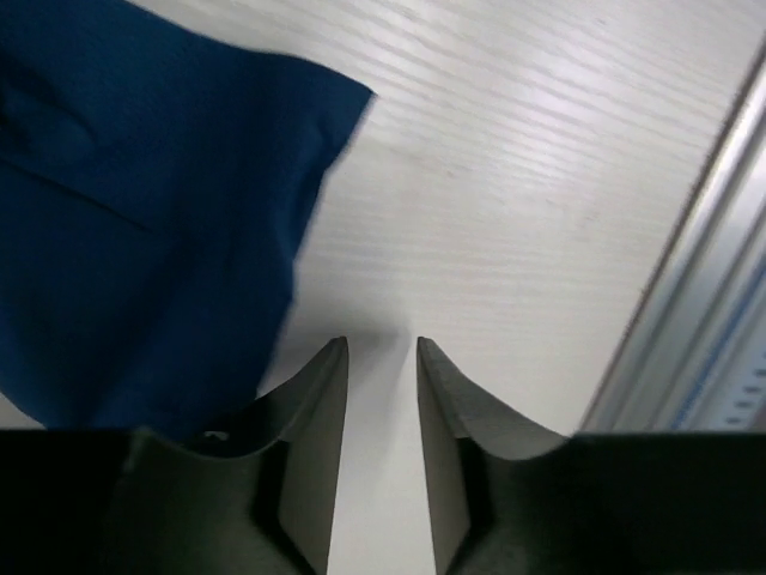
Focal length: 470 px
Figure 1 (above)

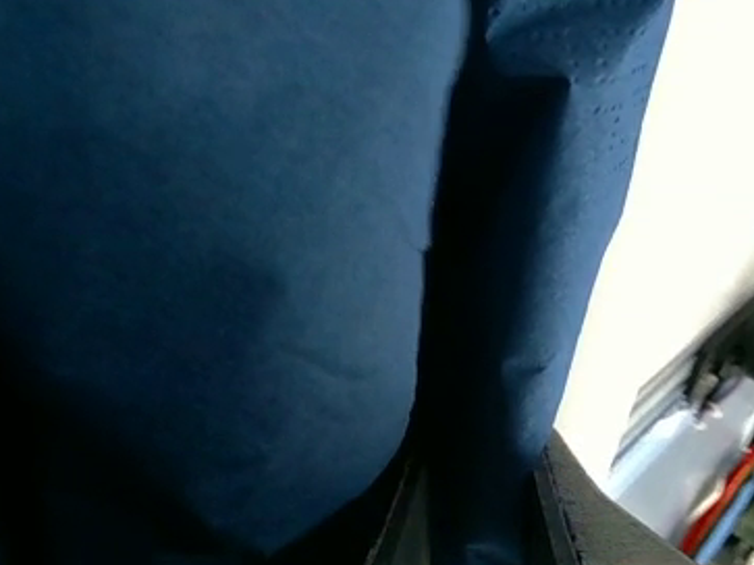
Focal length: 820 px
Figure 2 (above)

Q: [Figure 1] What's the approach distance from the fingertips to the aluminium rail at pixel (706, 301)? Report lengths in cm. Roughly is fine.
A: about 5 centimeters
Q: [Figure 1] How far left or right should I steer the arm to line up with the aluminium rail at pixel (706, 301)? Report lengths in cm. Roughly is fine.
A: right 15 centimeters
